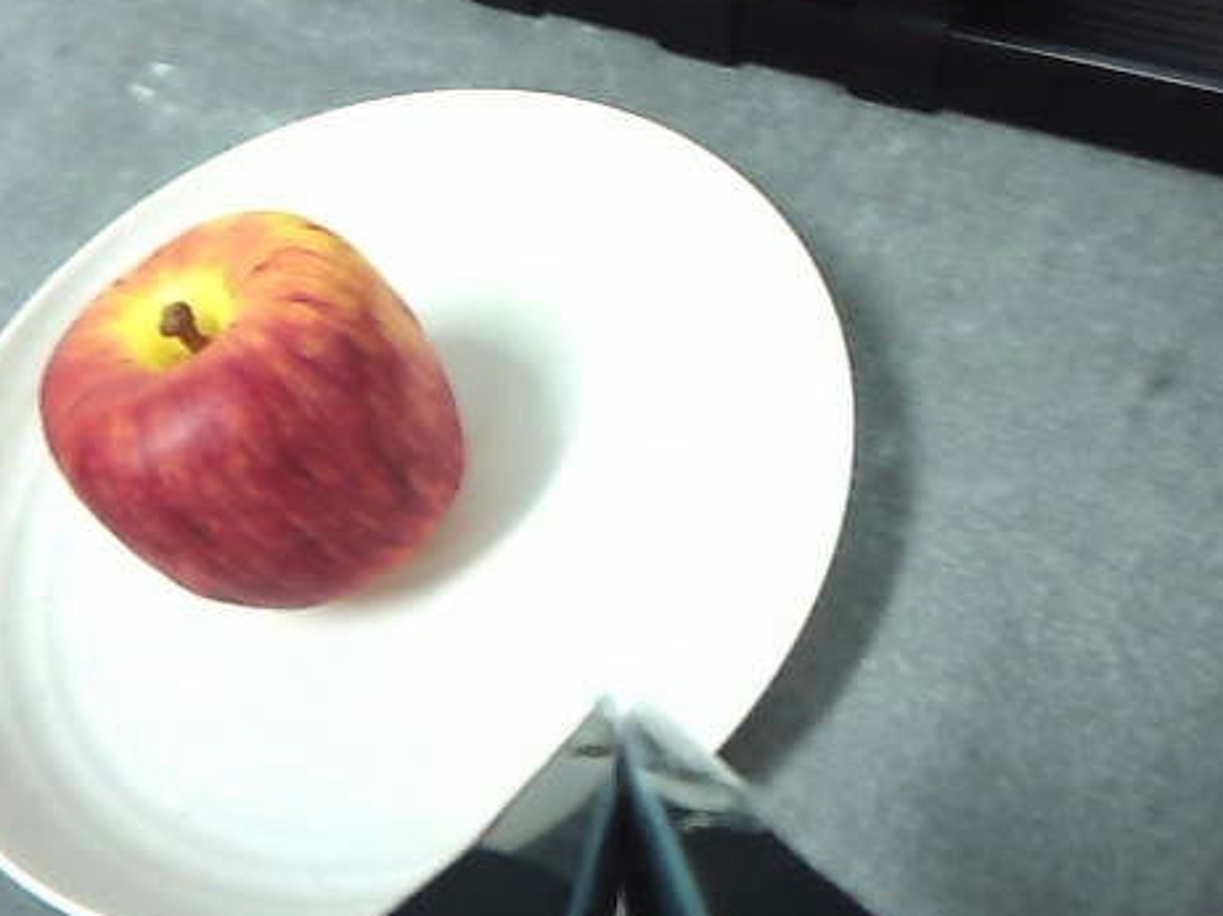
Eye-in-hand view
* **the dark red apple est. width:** 6.8 centimeters.
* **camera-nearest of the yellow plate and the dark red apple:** The dark red apple.
